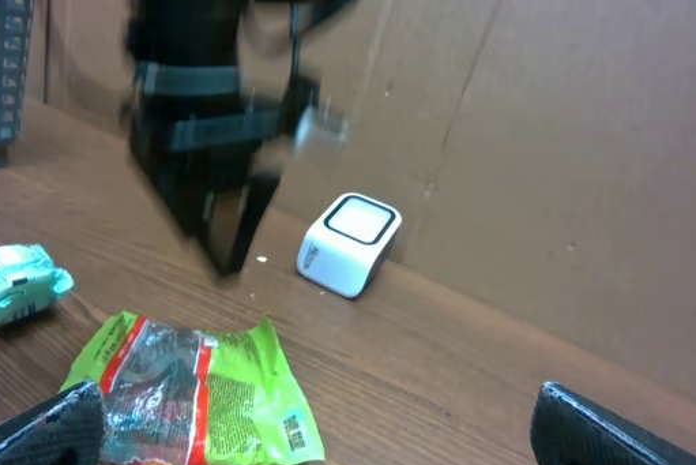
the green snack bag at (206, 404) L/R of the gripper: Left.
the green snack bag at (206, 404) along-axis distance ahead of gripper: 15 centimetres.
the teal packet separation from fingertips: 32 centimetres.
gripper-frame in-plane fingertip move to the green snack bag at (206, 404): 7 centimetres left; 15 centimetres down.
